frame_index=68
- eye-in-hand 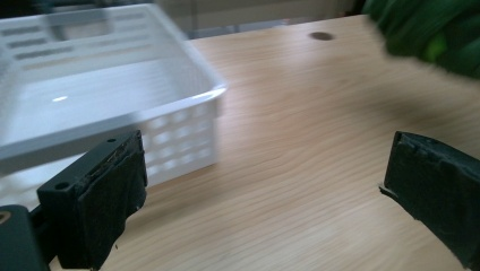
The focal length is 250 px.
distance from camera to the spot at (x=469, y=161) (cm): 6.6
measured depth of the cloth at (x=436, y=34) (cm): 21.8
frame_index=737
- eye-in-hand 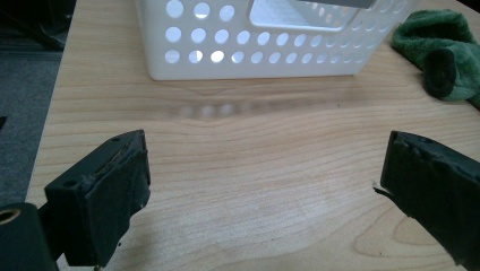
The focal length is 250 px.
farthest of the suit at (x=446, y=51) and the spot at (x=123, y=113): suit at (x=446, y=51)
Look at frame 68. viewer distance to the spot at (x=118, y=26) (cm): 35.5
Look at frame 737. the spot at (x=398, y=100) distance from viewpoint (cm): 23.1
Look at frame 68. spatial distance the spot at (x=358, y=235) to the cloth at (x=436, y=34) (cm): 19.1
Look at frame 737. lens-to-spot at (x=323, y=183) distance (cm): 15.1
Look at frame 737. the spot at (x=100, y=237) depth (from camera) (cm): 6.3
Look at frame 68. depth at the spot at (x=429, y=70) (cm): 37.8
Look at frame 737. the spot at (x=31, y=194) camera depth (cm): 10.1
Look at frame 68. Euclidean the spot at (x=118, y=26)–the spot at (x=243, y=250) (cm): 35.1
